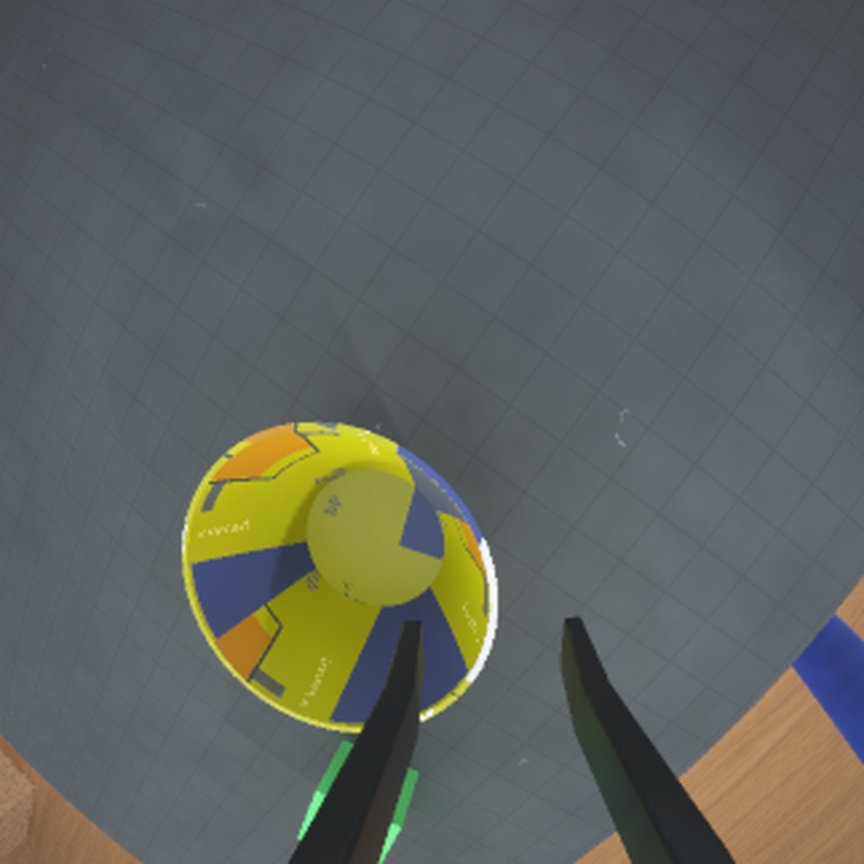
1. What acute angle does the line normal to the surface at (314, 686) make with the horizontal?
21 degrees.
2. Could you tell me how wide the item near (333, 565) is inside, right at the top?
4 inches.
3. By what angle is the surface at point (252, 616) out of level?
68 degrees.
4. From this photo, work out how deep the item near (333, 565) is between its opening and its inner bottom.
2 inches.
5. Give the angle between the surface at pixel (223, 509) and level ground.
69 degrees.
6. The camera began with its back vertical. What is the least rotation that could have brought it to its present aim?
77 degrees.
